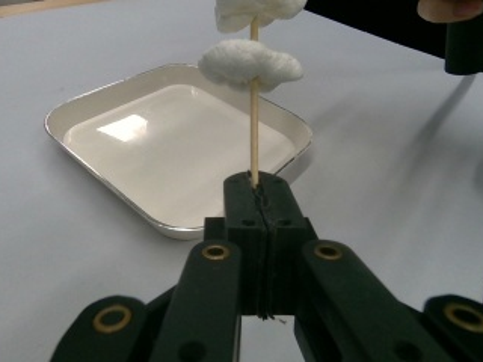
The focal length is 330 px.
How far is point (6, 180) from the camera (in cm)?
20.0
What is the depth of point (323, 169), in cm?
24.6
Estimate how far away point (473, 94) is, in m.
0.373
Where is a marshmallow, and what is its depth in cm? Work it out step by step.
Location: (237, 61)
Edge pixels: (249, 81), (252, 40)
Span in the image = √((252 - 249)² + (81 - 40)²) = 41 px
Actual span ≈ 1.2 cm
Distance from the camera = focal length · actual span / span in the image = 330 · 1.2 / 41 = 9.7 cm
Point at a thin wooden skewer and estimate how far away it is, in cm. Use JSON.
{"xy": [255, 20], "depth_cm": 11.9}
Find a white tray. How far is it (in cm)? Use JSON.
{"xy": [153, 131], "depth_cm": 24.9}
